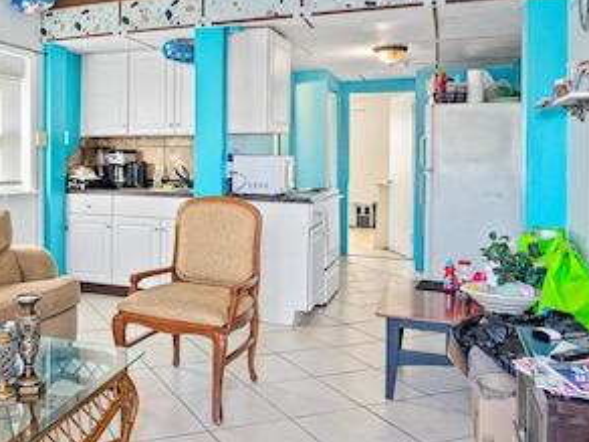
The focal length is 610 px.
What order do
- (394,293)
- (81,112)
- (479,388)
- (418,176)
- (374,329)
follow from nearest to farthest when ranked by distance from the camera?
(479,388) → (394,293) → (374,329) → (81,112) → (418,176)

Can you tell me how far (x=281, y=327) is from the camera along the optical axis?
14.4ft

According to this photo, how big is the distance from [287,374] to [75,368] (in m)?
1.51

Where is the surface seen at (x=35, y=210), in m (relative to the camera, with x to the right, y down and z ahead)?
(-2.15, -0.07, 4.79)

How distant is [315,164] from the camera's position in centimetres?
675

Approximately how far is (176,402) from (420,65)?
177 inches

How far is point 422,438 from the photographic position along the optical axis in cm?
285

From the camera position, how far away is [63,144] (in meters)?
4.95

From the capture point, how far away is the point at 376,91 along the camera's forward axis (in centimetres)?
737

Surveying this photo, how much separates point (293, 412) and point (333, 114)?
4585 mm

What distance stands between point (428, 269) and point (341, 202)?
192cm

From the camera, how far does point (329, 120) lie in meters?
6.83

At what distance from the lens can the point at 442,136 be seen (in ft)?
16.0

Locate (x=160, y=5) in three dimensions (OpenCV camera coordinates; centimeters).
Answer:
(-102, -166, 448)

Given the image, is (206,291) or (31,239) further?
(31,239)

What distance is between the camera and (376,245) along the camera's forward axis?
8.40 metres

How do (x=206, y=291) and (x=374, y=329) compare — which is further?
(x=374, y=329)

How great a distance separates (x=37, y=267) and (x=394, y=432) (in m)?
2.12

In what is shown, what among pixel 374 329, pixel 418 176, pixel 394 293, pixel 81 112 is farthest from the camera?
pixel 418 176

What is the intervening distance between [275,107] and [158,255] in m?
1.48

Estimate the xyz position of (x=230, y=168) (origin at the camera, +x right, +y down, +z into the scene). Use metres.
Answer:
(-0.49, -0.40, 4.61)

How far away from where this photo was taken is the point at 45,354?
89.6 inches

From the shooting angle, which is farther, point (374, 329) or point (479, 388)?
point (374, 329)
